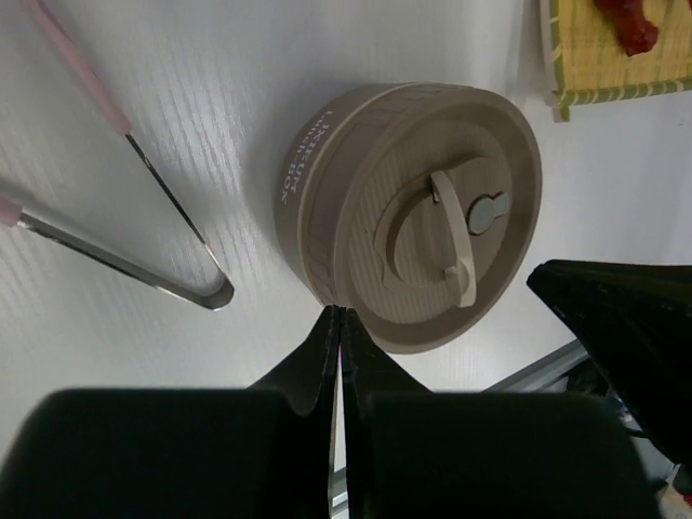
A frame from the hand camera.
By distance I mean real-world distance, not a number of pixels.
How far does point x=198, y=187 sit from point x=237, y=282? 5.1 cm
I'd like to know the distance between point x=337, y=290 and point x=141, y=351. 10.7 cm
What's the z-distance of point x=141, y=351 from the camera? 19.8 cm
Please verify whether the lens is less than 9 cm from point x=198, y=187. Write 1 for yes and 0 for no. 0
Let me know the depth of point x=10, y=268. 16.0 cm
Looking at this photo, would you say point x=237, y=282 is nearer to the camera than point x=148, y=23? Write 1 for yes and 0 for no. 0
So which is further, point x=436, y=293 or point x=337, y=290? point x=436, y=293
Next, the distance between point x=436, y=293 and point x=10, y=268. 17.3 cm
